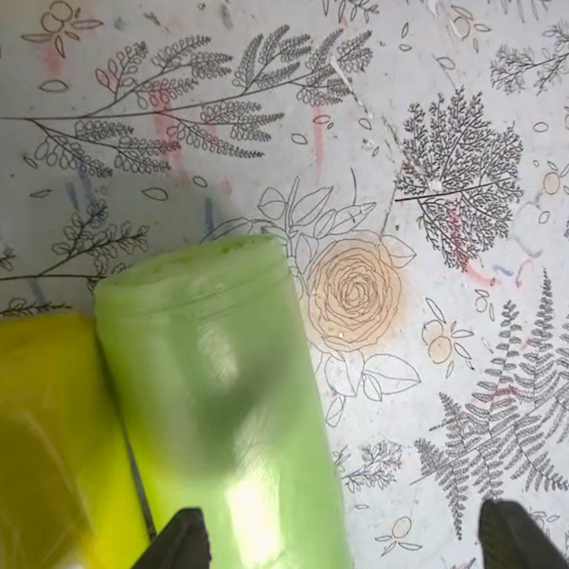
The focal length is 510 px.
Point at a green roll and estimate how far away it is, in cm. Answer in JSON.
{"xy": [202, 334], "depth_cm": 11.6}
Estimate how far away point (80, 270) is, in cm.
14.6
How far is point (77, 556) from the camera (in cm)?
10.7
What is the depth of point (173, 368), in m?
0.116
